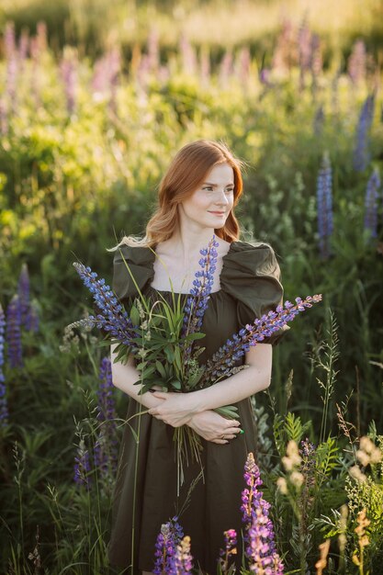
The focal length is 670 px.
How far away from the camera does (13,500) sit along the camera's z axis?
132 inches

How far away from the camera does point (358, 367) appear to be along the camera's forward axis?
157 inches

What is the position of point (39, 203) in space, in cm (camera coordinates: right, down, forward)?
(-126, -69, 554)

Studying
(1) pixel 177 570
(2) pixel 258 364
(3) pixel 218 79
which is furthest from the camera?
(3) pixel 218 79

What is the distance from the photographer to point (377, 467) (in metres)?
2.84

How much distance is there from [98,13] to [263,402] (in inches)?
466

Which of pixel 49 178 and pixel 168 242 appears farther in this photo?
pixel 49 178

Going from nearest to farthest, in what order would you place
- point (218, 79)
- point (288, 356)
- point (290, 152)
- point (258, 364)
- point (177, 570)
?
point (177, 570)
point (258, 364)
point (288, 356)
point (290, 152)
point (218, 79)

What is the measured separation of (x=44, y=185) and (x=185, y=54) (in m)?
2.78

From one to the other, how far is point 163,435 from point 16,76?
19.4 ft

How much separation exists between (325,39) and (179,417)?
9.97 meters

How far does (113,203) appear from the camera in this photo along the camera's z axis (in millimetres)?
5461

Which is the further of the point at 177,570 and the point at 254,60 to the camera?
the point at 254,60

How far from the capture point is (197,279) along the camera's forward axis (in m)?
2.36

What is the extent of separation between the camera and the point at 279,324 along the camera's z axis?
7.31 ft

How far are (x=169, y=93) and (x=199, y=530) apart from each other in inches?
221

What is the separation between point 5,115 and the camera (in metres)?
6.21

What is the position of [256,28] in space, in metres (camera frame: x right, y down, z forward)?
(1.18, -4.69, 12.16)

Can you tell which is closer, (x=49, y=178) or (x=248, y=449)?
(x=248, y=449)

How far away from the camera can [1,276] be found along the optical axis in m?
4.85

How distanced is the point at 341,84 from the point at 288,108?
0.66 meters

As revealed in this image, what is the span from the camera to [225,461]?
8.29 feet

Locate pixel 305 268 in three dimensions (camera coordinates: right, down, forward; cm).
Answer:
(77, -13, 456)
